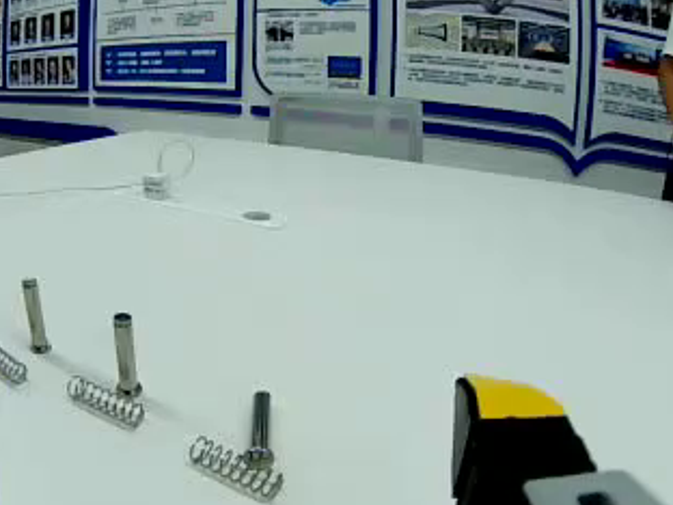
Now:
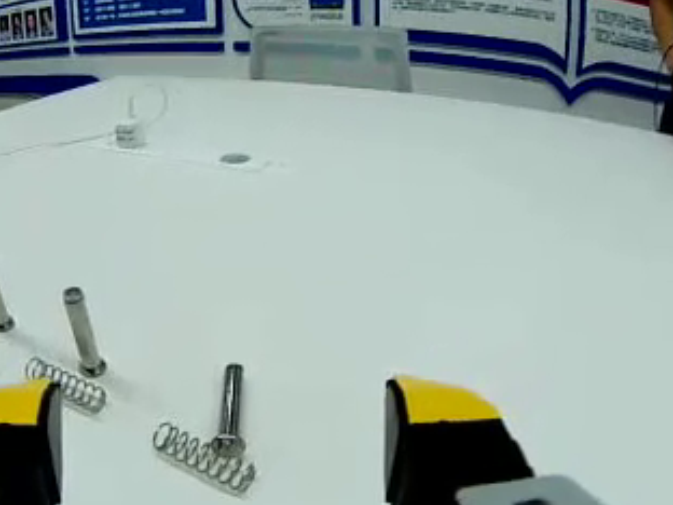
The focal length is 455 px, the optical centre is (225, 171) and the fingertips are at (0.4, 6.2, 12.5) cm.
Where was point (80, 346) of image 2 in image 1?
[122, 369]
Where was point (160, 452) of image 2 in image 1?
[196, 463]
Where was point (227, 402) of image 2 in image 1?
[256, 423]
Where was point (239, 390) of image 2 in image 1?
[267, 414]
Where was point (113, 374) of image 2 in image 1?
[146, 396]
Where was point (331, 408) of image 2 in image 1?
[352, 432]
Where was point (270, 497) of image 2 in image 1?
out of view
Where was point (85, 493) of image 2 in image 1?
[123, 497]
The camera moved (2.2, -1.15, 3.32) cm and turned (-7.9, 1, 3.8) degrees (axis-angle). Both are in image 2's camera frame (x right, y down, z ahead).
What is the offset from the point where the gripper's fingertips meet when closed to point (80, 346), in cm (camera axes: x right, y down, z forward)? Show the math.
Same point in image 1: (122, 369)
Lens distortion: too large to triangulate
Depth ≈ 23.7 cm
Right of the camera ≈ -8.3 cm
Down from the camera ≈ 10.0 cm
From the fingertips = (right, down, depth) − fingertips = (-8.3, 10.0, 23.7) − (0.4, 6.2, 12.5) = (-8.7, 3.8, 11.2) cm
Between the fingers? no
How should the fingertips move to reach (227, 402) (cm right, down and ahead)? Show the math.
Same point in image 1: (256, 423)
Lens distortion: too large to triangulate
Depth ≈ 21.2 cm
Right of the camera ≈ 0.1 cm
Down from the camera ≈ 11.8 cm
From the fingertips = (right, down, depth) − fingertips = (0.1, 11.8, 21.2) − (0.4, 6.2, 12.5) = (-0.3, 5.6, 8.7) cm
Between the fingers? no
